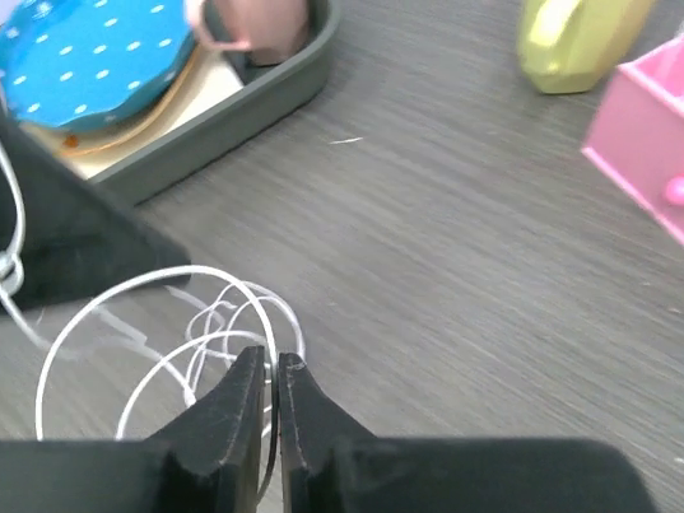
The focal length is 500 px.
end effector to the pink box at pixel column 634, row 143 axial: 8 inches
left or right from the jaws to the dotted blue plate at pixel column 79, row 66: left
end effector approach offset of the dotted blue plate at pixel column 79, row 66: 14 inches
